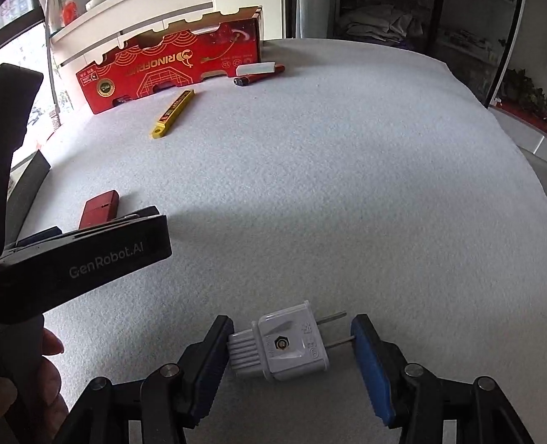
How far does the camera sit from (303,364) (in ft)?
0.296

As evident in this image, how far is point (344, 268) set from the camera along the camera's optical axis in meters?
0.136

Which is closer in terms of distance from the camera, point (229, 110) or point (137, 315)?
point (137, 315)

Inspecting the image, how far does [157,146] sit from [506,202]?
1.089 feet

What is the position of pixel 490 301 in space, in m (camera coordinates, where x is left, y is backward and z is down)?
(-0.136, -0.113, 0.045)

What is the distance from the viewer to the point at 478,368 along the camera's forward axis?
90mm

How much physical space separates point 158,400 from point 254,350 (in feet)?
0.164

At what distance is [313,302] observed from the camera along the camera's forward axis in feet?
0.413

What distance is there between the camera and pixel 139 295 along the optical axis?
0.134 metres

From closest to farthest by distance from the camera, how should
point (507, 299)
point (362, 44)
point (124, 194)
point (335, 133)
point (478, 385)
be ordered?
point (478, 385) < point (507, 299) < point (124, 194) < point (335, 133) < point (362, 44)

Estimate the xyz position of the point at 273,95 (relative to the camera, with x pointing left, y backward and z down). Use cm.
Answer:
(0.2, -26.9, -14.5)

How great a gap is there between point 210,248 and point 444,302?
0.142 metres

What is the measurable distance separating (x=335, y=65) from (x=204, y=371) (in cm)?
40.6

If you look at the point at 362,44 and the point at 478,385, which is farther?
the point at 362,44

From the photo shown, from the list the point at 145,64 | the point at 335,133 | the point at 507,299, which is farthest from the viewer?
the point at 145,64

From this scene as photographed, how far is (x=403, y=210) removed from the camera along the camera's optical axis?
0.159 metres

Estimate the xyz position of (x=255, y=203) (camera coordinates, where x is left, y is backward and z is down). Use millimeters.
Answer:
(12, -170, -13)

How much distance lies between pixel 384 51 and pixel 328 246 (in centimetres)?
49.1

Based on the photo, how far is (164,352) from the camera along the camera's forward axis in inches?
4.47

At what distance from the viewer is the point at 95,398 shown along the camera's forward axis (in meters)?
0.051

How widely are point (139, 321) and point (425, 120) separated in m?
0.316

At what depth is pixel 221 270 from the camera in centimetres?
14.1

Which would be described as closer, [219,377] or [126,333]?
[219,377]
